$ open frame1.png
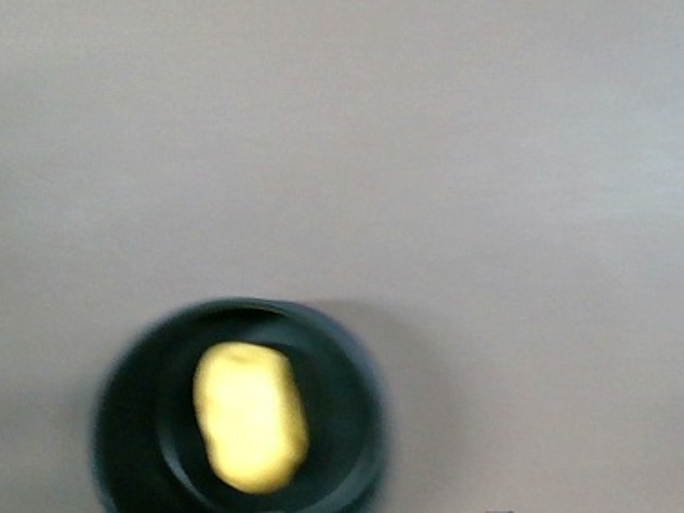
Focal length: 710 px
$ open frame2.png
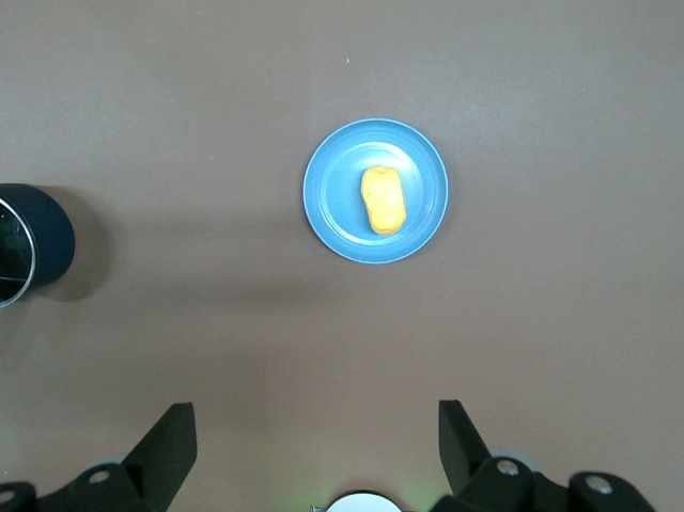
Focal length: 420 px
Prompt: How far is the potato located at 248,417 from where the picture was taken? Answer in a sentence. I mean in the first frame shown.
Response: I'd say 16.6 inches.

